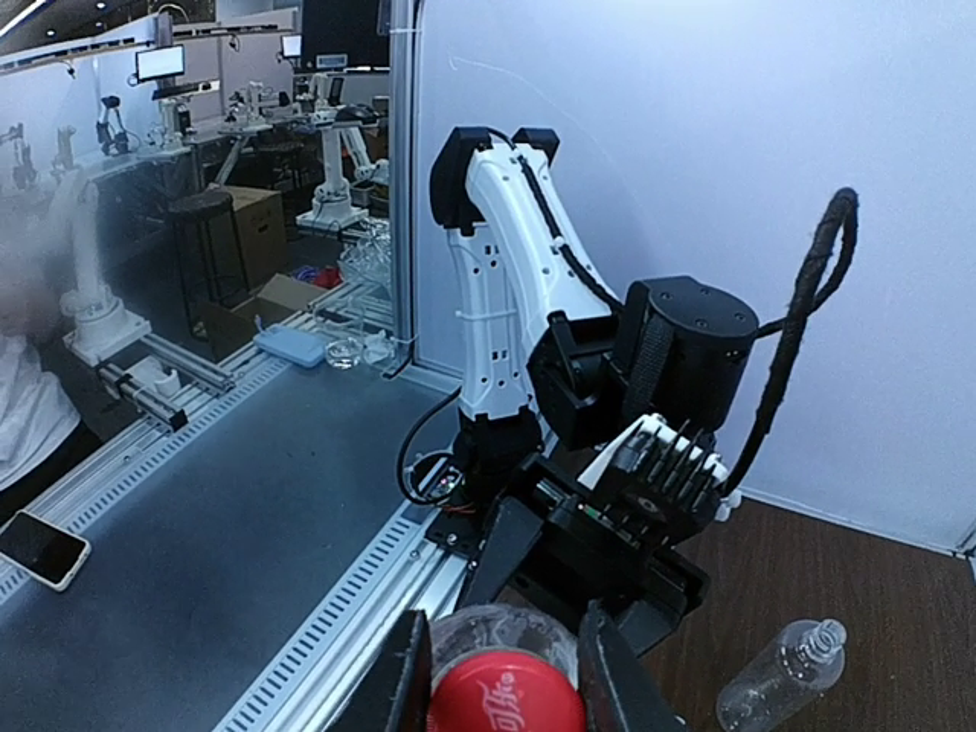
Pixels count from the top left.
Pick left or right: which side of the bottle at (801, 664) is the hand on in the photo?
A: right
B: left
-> B
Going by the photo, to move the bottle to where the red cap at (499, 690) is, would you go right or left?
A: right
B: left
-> B
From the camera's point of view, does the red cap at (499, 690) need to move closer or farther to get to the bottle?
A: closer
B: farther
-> B
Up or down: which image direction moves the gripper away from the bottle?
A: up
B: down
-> A
